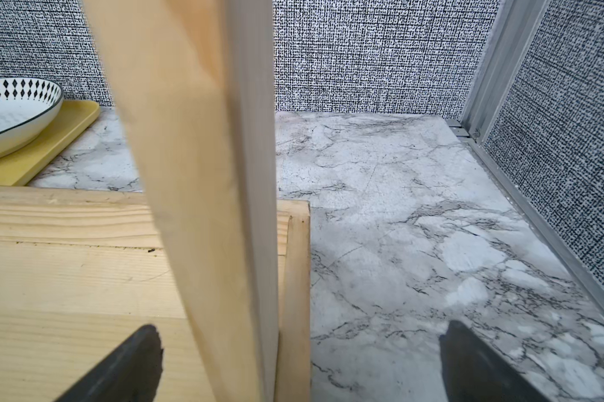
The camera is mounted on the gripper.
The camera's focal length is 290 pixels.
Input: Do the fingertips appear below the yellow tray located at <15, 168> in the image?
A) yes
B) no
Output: A) yes
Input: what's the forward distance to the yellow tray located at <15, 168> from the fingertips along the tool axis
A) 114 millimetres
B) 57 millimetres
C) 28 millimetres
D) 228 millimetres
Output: D) 228 millimetres
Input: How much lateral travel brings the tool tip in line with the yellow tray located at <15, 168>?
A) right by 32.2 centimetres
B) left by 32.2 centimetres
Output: B) left by 32.2 centimetres
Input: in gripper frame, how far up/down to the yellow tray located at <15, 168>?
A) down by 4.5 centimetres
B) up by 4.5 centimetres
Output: A) down by 4.5 centimetres
